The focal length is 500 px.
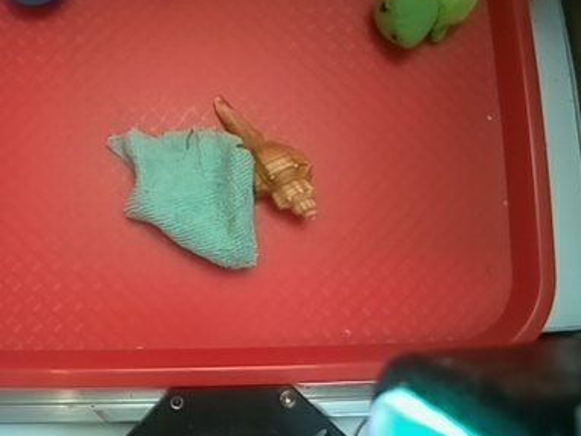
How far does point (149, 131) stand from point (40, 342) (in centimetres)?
14.6

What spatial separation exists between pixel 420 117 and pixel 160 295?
0.202m

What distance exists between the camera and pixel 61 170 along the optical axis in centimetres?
29.1

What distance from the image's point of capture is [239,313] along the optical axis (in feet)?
0.997

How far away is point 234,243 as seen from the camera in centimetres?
29.5

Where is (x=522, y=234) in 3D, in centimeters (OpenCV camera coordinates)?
(14.8, 1.1, 34.3)

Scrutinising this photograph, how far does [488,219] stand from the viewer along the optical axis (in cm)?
34.7

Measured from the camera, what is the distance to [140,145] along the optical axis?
0.965 feet

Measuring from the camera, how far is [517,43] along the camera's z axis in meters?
0.350

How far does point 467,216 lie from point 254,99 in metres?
0.156

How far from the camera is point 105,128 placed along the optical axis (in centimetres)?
30.0

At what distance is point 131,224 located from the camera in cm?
29.7

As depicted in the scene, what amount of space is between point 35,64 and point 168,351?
19.8cm

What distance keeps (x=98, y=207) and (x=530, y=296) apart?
10.79 inches

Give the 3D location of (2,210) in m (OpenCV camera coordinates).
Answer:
(-0.173, -0.006, 0.281)

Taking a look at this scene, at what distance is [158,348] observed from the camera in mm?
291

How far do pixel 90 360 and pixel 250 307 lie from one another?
0.101 meters

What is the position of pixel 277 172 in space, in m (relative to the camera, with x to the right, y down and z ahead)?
(-0.007, -0.027, 0.301)
